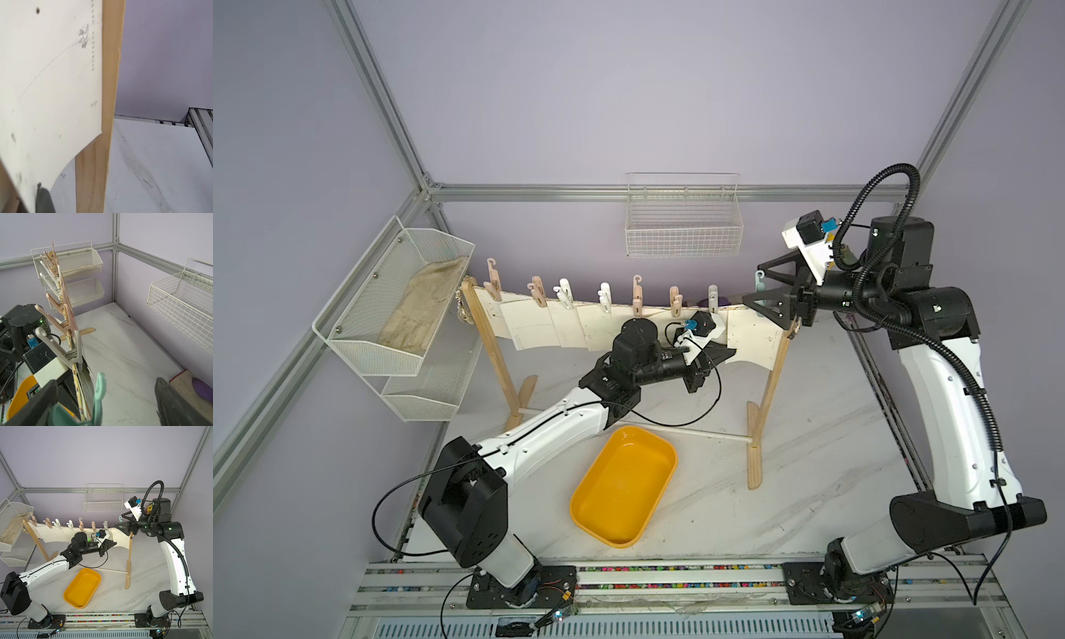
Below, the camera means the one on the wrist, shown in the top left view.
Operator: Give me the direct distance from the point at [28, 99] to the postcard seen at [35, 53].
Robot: 0.020 m
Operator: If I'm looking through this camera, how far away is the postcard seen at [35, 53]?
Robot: 0.090 m
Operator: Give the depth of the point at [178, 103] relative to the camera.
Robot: 0.710 m
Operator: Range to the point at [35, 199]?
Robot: 0.088 m
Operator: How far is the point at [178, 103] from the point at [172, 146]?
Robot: 0.150 m
